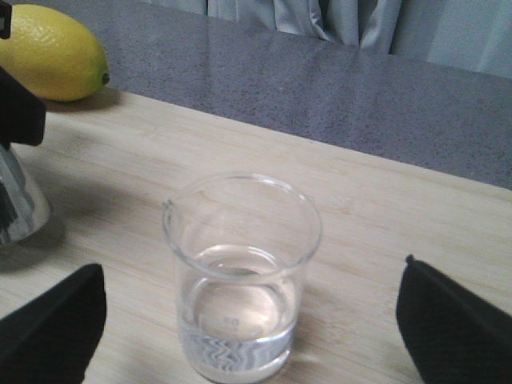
(1) Would the horizontal pixel coordinate of the centre be larger than that of the lemon at pixel x=52, y=54?
(1) yes (2) no
Solution: 1
(2) Pulling the lemon at pixel x=52, y=54 to centre it in the picture: is the leading edge its left or right side?
(1) right (2) left
Solution: 1
